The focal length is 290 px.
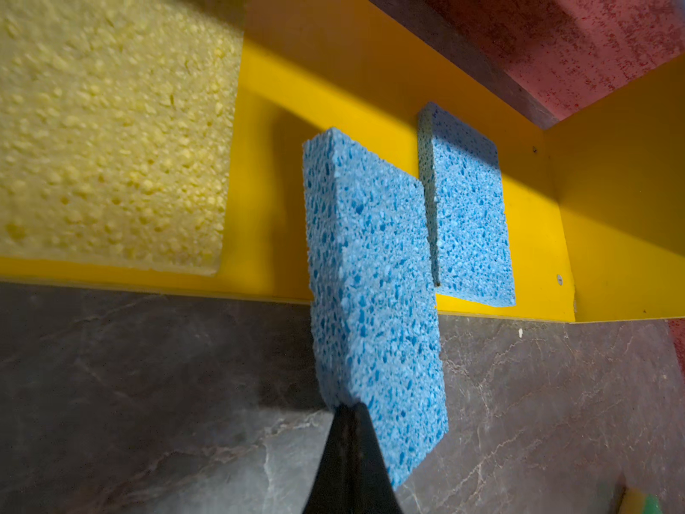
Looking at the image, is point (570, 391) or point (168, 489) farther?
point (570, 391)

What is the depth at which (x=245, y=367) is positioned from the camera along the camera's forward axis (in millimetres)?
123

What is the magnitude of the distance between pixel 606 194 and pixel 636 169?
0.088 feet

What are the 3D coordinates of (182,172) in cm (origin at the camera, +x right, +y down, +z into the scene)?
(-5.4, -2.7, 10.0)

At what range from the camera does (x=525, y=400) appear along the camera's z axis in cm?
21.7

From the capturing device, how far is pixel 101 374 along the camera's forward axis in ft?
0.328

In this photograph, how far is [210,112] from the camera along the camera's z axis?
10.9 cm

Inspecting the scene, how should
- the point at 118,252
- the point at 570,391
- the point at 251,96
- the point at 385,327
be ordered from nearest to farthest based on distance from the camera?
the point at 118,252
the point at 385,327
the point at 251,96
the point at 570,391

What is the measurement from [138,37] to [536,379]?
31.0 centimetres

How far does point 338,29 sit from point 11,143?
165 mm

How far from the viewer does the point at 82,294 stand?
0.335 feet

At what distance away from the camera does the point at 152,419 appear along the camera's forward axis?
0.104 m

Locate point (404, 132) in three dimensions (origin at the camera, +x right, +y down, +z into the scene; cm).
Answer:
(4.2, -7.7, 18.9)

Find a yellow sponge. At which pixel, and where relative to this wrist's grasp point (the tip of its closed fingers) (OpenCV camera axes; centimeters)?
(76, 133), offset (-8.1, -8.4, -0.9)

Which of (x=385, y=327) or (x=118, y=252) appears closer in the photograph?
(x=118, y=252)

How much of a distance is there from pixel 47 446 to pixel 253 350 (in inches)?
2.52

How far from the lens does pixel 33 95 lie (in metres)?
0.084

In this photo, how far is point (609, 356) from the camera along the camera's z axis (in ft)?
1.022
